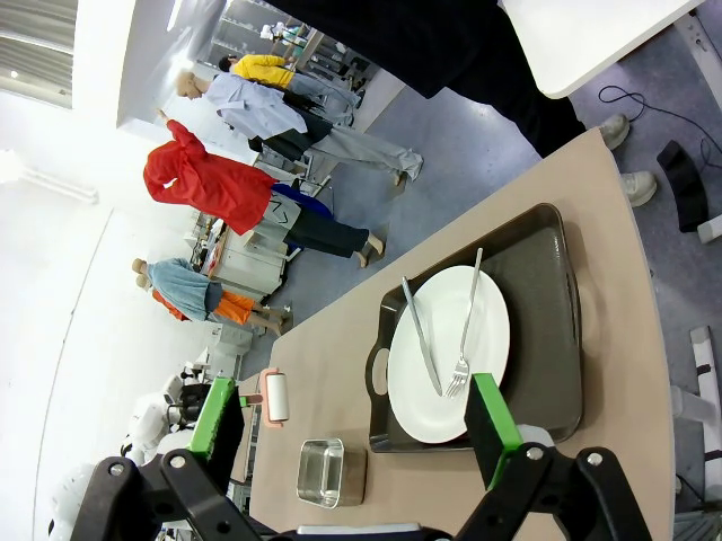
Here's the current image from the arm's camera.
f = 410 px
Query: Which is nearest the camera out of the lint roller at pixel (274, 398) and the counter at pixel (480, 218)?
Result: counter
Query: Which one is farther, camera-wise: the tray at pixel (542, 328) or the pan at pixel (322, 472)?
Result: pan
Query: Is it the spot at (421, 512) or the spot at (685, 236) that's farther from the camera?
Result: spot at (685, 236)
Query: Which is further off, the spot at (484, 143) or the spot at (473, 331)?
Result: spot at (484, 143)
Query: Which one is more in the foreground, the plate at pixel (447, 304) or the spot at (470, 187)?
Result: plate at pixel (447, 304)
